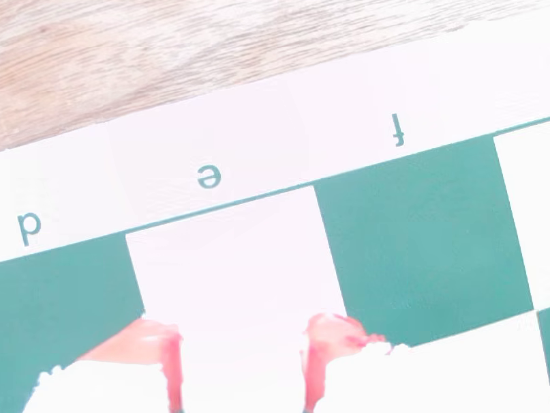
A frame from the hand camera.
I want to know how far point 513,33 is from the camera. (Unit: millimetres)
About 162 mm
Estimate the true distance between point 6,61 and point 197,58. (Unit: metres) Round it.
About 0.04 m
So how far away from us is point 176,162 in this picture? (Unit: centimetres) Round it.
About 16 cm
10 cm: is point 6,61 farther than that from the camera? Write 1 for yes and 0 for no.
1
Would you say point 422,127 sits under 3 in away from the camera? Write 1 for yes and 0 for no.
0
